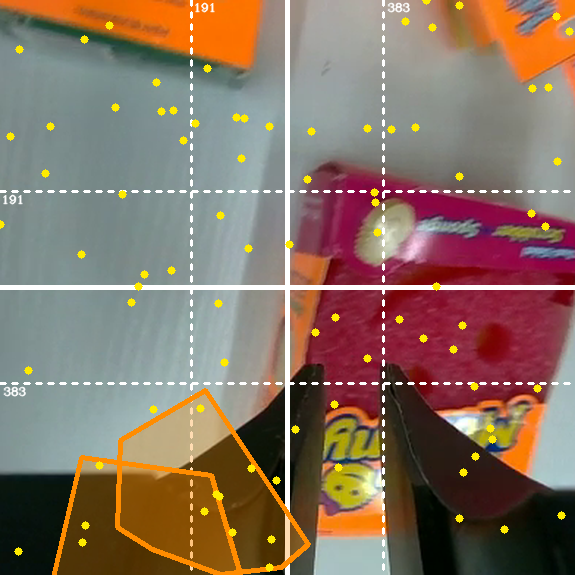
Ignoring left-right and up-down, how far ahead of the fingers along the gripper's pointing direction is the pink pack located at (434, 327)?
4.4 centimeters forward.
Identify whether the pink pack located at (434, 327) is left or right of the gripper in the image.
Easy: right.
